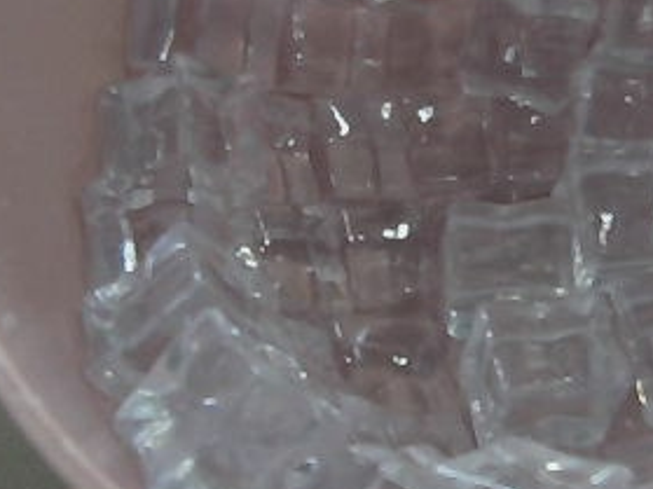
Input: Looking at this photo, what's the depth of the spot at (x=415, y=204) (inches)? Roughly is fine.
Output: ~9 inches
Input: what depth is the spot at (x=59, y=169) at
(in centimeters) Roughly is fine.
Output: ~19 centimeters
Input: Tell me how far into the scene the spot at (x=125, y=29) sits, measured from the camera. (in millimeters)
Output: ~213 millimeters
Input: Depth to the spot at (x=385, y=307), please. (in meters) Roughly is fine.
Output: ~0.23 meters
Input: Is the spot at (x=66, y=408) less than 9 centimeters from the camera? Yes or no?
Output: no
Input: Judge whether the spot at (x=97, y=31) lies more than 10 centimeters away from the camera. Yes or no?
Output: yes
